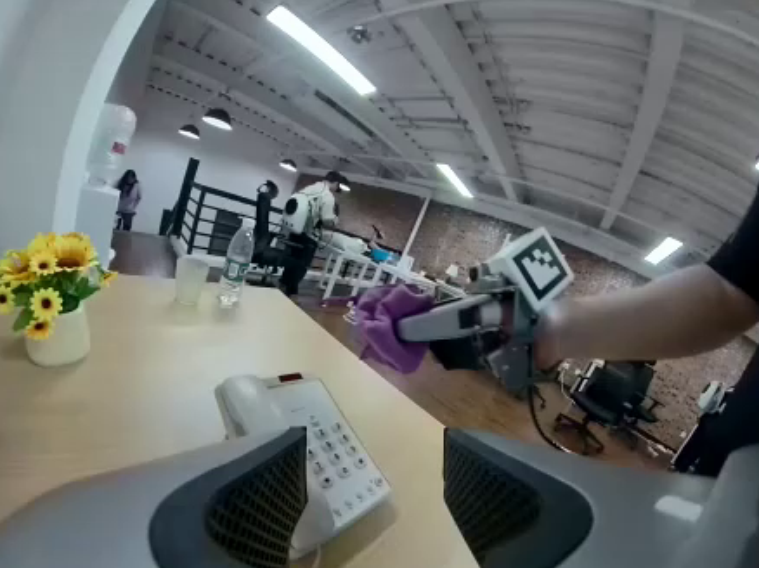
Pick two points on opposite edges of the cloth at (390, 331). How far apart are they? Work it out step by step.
Real size: about 7.9 cm
Edges: (387, 366), (396, 285)
Size in pixels = sqrt((396 - 387)^2 + (366 - 285)^2) = 81 px
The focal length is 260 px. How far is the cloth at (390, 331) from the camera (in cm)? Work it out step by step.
Distance = focal length * real size / size in pixels = 260 * 7.9 / 81 = 25.4 cm
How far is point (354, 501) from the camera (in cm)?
25.9
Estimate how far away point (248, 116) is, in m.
4.248
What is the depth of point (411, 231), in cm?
533.0
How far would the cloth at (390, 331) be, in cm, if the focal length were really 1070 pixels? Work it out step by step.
Distance = focal length * real size / size in pixels = 1070 * 7.9 / 81 = 104.4 cm
